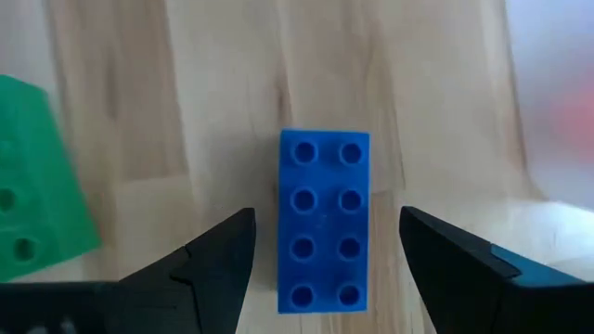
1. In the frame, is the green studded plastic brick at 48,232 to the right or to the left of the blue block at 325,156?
Left.
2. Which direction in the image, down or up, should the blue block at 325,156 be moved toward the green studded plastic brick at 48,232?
Down.
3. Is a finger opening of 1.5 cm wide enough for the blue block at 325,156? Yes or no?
No.
